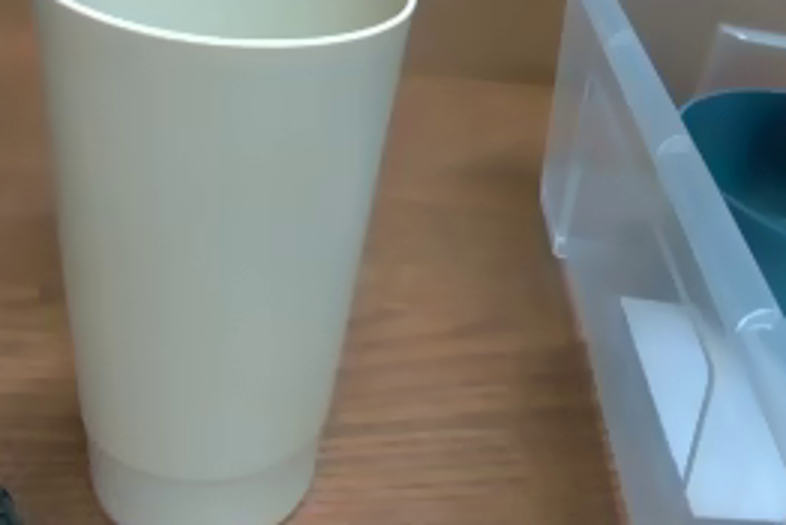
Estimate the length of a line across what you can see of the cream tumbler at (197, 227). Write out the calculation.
True span: about 7.4 cm
Endpoints: (60, 244), (370, 207)
Span in the image = sqrt((370 - 60)^2 + (244 - 207)^2) = 312 px
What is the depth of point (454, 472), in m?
0.332
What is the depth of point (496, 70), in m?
0.626
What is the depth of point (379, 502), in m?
0.314
